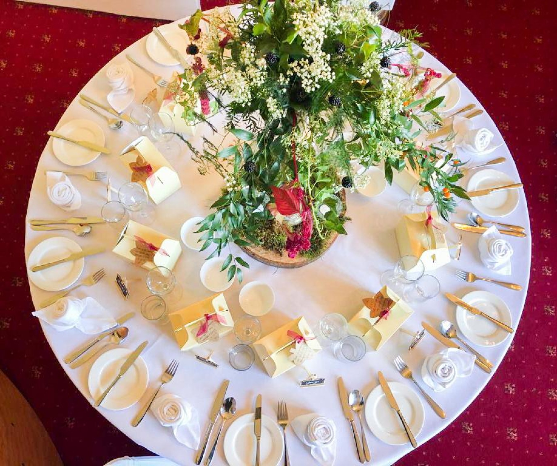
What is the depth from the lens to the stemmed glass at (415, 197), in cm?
203.5
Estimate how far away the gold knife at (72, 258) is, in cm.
182.9
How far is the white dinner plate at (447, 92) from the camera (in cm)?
220.9
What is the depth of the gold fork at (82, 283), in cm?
181.2
